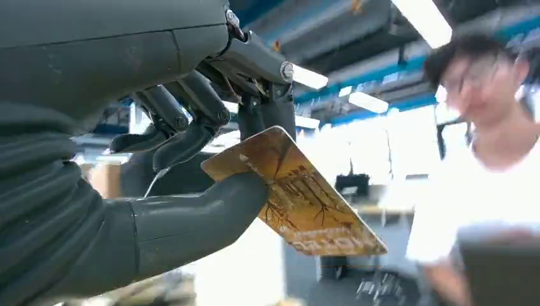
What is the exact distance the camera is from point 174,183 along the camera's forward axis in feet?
2.041

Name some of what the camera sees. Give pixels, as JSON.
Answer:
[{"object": "gold card", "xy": [296, 192]}]
